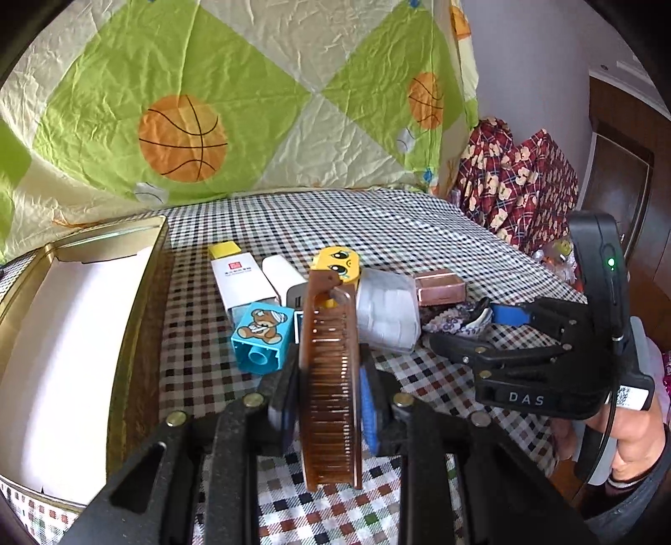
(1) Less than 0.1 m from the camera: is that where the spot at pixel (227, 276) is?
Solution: no
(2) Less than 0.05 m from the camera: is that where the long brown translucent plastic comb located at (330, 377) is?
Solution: no
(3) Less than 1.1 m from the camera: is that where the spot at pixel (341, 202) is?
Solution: yes
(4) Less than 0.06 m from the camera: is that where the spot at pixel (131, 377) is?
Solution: no
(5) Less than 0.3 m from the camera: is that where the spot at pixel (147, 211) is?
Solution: no
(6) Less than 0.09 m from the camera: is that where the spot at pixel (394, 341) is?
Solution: no
